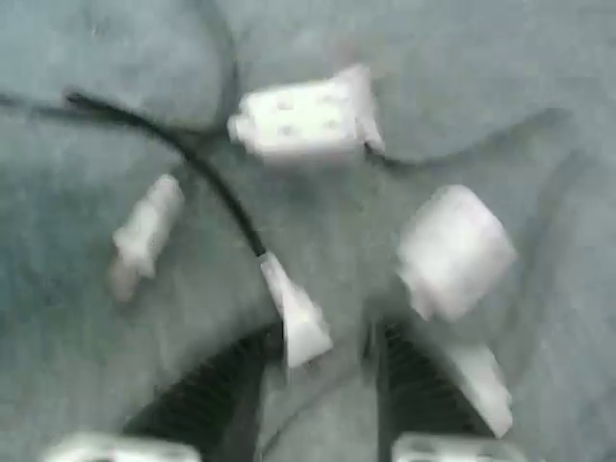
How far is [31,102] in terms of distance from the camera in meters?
0.198

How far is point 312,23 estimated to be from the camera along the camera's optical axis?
226mm

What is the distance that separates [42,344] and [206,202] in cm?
9.8

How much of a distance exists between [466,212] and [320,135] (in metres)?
0.082

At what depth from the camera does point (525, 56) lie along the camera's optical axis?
24.9 centimetres

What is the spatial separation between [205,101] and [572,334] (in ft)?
0.792

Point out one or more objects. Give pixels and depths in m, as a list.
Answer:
- white socket block (302, 120): 0.203 m

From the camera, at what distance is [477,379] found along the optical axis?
8.34 inches

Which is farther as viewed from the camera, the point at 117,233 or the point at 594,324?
the point at 594,324

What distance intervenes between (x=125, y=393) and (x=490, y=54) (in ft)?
0.856

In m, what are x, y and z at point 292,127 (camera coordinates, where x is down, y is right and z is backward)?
(-0.049, -0.012, -0.202)

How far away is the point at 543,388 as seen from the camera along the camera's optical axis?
25.1 centimetres

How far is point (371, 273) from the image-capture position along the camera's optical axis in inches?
9.01

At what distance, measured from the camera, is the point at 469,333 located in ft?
0.789

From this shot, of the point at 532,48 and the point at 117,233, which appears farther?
the point at 532,48

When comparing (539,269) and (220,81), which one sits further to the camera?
(539,269)

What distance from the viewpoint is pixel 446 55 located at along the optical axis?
9.43 inches

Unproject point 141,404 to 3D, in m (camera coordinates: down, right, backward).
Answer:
(0.083, -0.085, -0.210)
